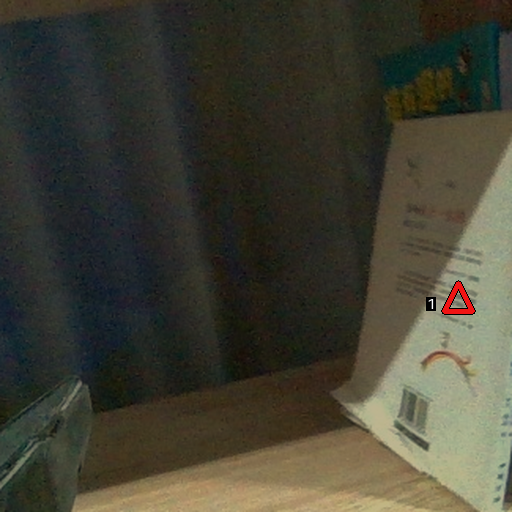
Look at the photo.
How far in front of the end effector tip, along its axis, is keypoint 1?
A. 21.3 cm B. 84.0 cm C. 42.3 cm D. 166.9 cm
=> A
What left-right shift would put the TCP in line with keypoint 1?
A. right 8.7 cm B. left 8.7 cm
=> A
